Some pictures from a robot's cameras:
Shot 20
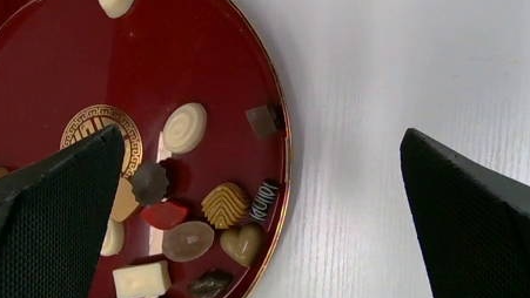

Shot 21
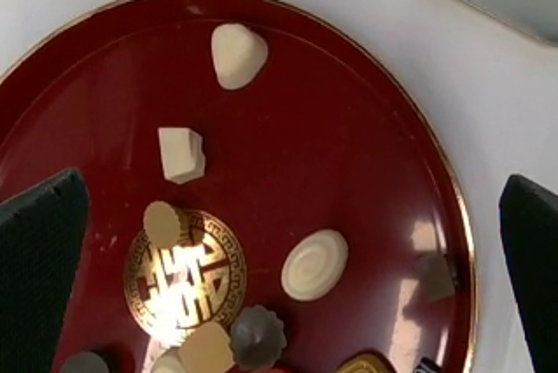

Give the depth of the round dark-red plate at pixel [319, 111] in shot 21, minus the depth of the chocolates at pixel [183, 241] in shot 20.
0.053 m.
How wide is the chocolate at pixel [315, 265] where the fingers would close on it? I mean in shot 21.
0.027 m.
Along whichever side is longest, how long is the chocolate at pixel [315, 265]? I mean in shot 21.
0.039 m.
